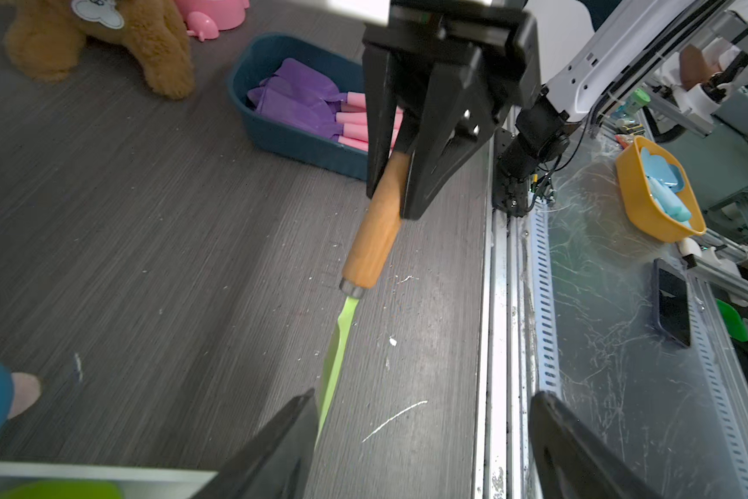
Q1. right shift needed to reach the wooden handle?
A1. No.

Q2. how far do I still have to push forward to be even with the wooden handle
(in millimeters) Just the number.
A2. 90

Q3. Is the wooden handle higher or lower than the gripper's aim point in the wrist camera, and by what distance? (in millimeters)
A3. 25 up

